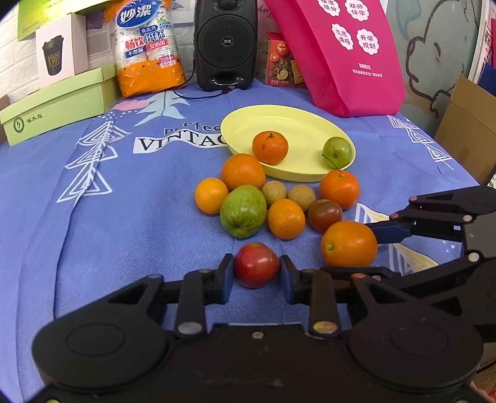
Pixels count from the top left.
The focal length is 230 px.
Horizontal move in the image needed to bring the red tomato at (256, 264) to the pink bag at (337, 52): right.
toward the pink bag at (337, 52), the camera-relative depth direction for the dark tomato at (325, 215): farther
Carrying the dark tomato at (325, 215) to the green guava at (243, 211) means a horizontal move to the left in the frame.
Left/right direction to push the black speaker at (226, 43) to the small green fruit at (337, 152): right.
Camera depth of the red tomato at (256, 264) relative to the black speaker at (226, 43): closer.
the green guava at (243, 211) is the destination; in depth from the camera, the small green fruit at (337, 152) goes closer
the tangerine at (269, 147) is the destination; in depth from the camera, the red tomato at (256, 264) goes farther
